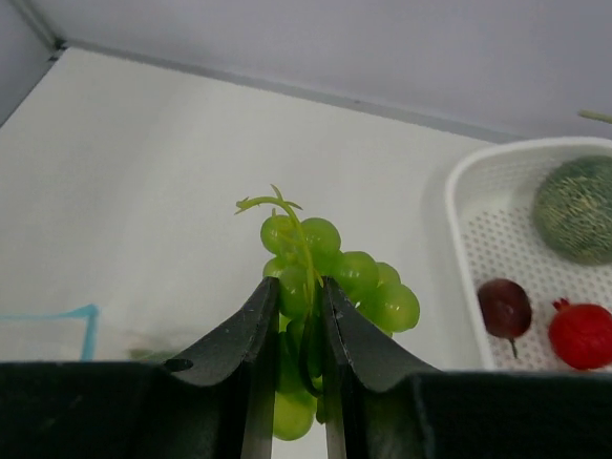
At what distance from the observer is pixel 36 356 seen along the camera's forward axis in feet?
1.691

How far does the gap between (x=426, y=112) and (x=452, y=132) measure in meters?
0.052

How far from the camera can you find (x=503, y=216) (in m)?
0.528

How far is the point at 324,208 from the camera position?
0.565 meters

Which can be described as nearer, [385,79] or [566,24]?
[566,24]

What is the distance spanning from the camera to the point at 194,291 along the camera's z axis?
0.531 meters

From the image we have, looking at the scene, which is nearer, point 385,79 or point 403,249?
point 403,249

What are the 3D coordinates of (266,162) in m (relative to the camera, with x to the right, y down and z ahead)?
(-0.059, -0.099, 0.609)

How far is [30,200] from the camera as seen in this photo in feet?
2.050

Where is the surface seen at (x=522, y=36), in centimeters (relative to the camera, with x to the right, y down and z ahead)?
(24.8, -22.2, 46.3)

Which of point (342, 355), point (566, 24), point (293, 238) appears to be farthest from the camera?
point (566, 24)

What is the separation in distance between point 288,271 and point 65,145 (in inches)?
26.30

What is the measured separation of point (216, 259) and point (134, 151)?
9.52 inches

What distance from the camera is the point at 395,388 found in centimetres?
3.9

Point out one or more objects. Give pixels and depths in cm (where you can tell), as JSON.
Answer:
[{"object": "white basket", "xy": [468, 235]}, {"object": "red ball", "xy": [585, 335], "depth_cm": 39.9}, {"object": "grey-green melon", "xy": [589, 207], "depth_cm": 40.6}]

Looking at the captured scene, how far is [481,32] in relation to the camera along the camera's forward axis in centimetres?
47.8

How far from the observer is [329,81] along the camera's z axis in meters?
0.644

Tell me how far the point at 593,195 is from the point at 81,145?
2.324ft
